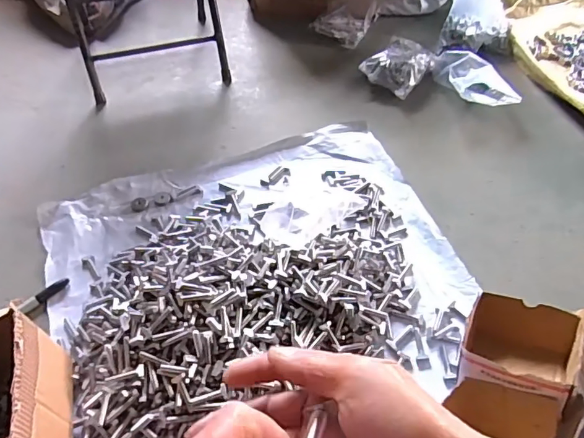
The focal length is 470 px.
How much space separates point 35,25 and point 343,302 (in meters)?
1.235

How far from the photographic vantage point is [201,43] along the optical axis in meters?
1.244

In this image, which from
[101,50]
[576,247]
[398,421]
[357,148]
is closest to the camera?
[398,421]

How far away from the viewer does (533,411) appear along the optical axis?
605 mm

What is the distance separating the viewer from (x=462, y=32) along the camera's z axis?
1.184m

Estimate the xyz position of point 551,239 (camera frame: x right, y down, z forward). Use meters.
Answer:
(0.510, 0.039, 0.911)

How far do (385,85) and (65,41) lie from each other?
0.867 meters

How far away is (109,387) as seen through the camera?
0.684 meters

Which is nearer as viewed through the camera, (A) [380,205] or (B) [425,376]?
(B) [425,376]

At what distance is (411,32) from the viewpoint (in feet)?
4.531

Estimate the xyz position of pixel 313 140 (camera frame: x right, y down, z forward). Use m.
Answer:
(0.049, -0.175, 1.054)

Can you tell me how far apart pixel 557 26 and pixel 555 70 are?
0.210 m

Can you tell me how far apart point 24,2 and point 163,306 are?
4.082 feet

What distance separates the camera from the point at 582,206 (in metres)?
0.937

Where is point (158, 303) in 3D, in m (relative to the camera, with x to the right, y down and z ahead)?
(-0.203, 0.129, 0.727)

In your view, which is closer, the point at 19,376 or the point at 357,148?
the point at 19,376

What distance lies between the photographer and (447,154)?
1020mm

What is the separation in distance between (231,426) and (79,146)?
100.6 cm

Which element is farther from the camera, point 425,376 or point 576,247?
point 576,247

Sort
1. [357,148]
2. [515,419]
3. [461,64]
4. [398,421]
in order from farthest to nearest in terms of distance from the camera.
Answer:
[461,64] > [357,148] > [515,419] > [398,421]

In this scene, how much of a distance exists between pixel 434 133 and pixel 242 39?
0.613 m

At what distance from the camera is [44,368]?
639 mm

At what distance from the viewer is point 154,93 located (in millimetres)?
1180
